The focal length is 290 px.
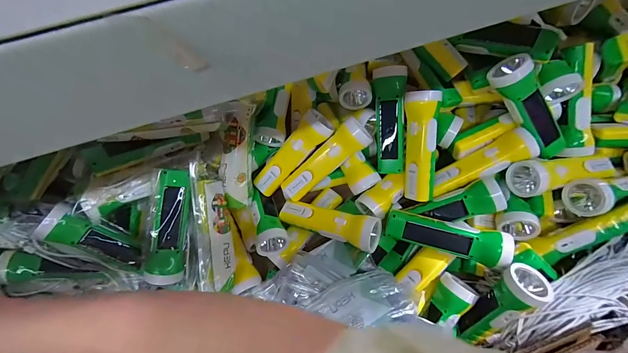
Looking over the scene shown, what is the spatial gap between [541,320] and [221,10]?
518 millimetres

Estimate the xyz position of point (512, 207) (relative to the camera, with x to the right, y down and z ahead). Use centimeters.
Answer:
(30.0, 4.7, 43.8)

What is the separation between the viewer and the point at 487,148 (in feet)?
1.485

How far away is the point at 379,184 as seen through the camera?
48.2 centimetres

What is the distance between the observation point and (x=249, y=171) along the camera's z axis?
1.532 ft

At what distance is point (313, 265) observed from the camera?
0.452 m

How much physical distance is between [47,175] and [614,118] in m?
0.859

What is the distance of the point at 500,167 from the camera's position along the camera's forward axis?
0.442 m

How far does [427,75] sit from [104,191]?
50.1 cm

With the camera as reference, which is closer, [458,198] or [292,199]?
[458,198]

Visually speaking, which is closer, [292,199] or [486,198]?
[486,198]

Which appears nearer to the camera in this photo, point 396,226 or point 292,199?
point 396,226

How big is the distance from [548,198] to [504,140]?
4.24 inches

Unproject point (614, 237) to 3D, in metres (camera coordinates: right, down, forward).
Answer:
(0.419, 0.085, 0.405)

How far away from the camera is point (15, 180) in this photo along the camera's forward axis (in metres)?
0.390

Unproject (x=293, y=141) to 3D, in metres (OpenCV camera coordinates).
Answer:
(-0.032, -0.056, 0.461)

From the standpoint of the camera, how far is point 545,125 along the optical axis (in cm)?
42.6

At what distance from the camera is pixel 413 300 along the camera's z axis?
1.349 feet

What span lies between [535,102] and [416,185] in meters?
0.198

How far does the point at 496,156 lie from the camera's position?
44.6cm

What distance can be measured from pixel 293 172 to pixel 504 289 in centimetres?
33.9
